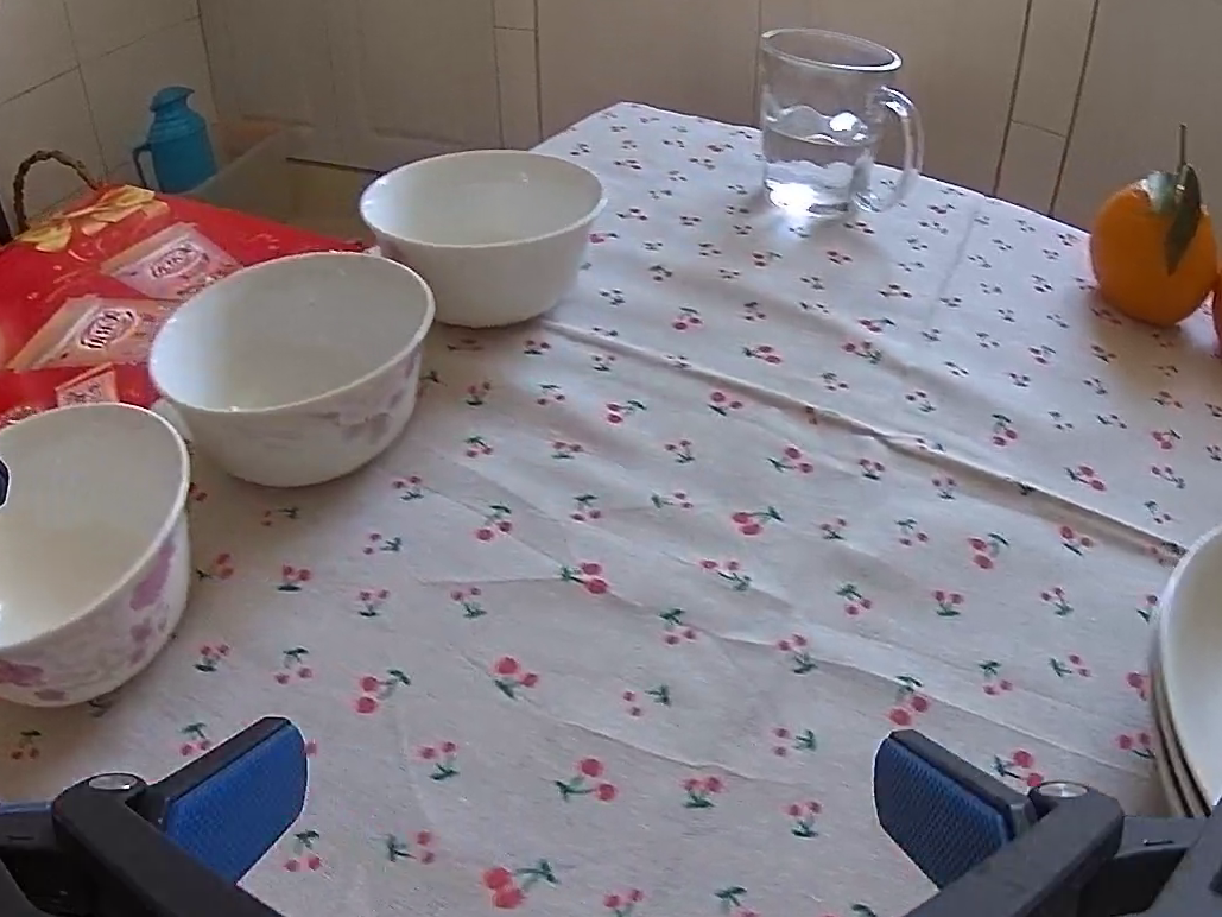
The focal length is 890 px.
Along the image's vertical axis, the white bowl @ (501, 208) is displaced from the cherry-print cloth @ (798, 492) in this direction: up.
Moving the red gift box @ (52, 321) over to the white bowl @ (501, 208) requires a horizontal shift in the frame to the right.
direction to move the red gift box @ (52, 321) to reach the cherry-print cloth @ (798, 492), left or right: right
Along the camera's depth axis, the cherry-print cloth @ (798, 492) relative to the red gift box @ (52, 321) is closer.
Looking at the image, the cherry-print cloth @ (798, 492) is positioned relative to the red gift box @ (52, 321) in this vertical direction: down.
